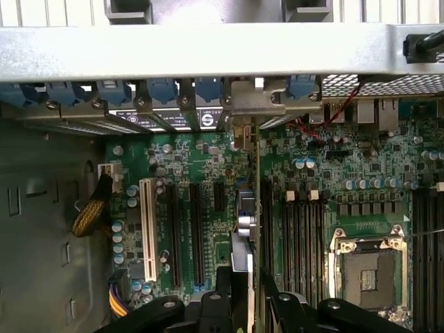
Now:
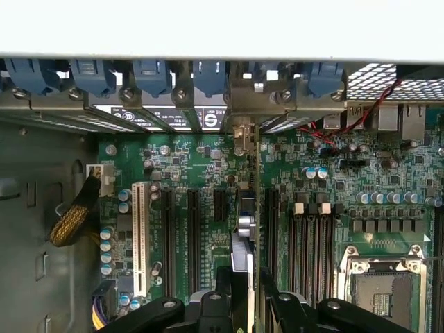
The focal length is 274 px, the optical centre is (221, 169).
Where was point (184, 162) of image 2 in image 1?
[185, 159]
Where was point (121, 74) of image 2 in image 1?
[134, 86]
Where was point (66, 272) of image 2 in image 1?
[84, 262]
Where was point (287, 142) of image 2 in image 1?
[278, 137]
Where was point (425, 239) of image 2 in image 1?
[405, 219]
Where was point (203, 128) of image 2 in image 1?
[201, 127]
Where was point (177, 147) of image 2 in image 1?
[178, 145]
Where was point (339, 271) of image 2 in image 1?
[329, 251]
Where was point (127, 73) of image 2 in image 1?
[138, 85]
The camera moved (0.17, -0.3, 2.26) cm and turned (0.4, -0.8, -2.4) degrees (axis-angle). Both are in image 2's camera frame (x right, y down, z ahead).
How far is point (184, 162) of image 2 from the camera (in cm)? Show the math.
Match in image 1: (185, 159)
Lens distortion: small
With the camera's turn undone = (185, 159) rotated by (-0.4, 0.8, 2.4) degrees = (189, 160)
Parallax in x = 189 − 184 = 5 px, too small to triangulate
Depth ≈ 21.6 cm
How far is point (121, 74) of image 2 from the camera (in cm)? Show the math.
Match in image 1: (134, 86)
Lens distortion: small
With the camera's turn undone = (134, 86) rotated by (-0.4, 0.8, 2.4) degrees = (142, 85)
Parallax in x = 142 − 121 = 21 px
Pixels from centre = 142 − 221 = -79 px
Depth = (focal length × move right − pixels from centre × move ahead) / parallax = (274 × 0.17 − (-79) × 2.26) / 21 = (46.58 − (-178.54)) / 21 = 225.12 / 21 = 10.7 cm
